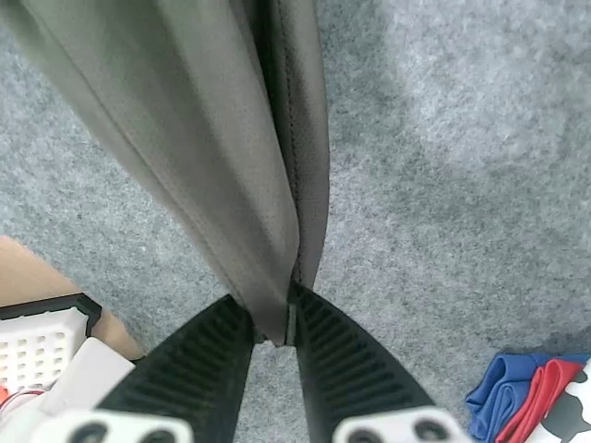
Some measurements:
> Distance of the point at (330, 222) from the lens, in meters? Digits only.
0.204
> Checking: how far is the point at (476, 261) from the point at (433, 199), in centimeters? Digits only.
4.3
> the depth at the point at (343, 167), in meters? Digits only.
0.193
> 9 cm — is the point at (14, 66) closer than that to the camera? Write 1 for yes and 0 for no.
0
